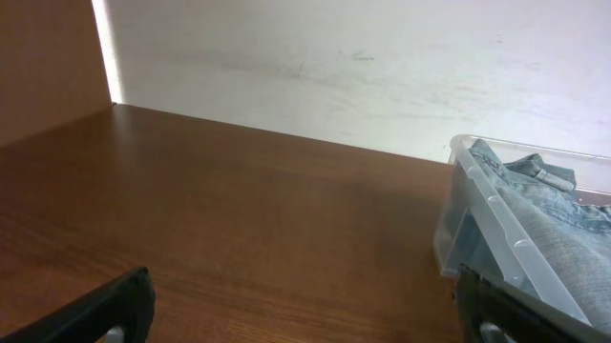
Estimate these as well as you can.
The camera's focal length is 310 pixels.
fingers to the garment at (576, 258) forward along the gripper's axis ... 8.2 centimetres
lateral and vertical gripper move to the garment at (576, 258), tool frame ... 17.4 centimetres right / 6.4 centimetres down
